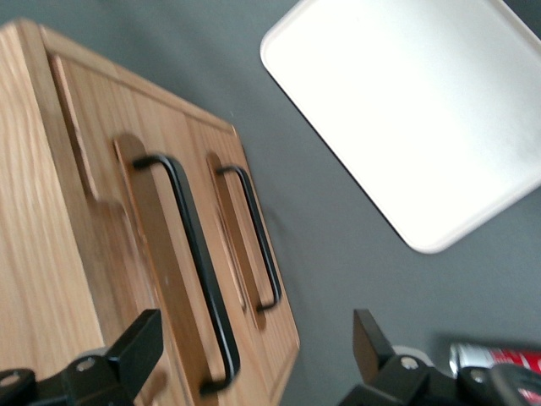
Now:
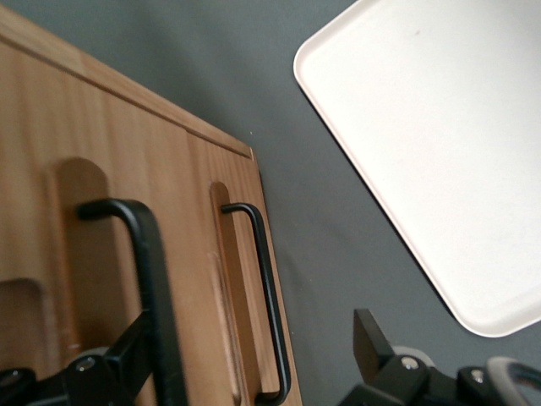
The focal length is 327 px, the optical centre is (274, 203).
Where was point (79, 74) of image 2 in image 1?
[116, 80]
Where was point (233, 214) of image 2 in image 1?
[225, 176]
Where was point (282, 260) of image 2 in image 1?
[268, 216]
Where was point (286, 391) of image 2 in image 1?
[279, 299]
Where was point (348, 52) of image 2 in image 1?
[304, 39]
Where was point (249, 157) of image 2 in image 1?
[232, 133]
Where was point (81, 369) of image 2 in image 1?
on the gripper
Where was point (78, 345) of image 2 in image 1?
[146, 241]
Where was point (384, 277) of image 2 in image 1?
[349, 218]
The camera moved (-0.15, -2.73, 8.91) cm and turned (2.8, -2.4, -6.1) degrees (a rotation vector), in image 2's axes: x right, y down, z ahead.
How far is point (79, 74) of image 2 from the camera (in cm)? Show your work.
Same point in image 1: (116, 80)
Lens distortion: small
Corrected for the turn = (116, 80) rotated by (-2.8, 2.4, 6.1) degrees = (148, 85)
Parallax in x = 148 − 79 = 69 px
Pixels from centre = 148 − 274 = -126 px
Depth = (focal length × move right − pixels from centre × move ahead) / parallax = (327 × (-0.15) − (-126) × 8.91) / 69 = (-49.05 − (-1122.66)) / 69 = 1073.61 / 69 = 15.6 cm
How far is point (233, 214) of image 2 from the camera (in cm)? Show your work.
Same point in image 1: (225, 176)
Lens distortion: small
Corrected for the turn = (225, 176) rotated by (-2.8, 2.4, 6.1) degrees = (241, 188)
Parallax in y = 188 − 214 = -26 px
Pixels from centre = 188 − 203 = -15 px
Depth = (focal length × move down − pixels from centre × move ahead) / parallax = (327 × (-2.73) − (-15) × 8.91) / (-26) = (-892.71 − (-133.65)) / (-26) = -759.06 / (-26) = 29.2 cm
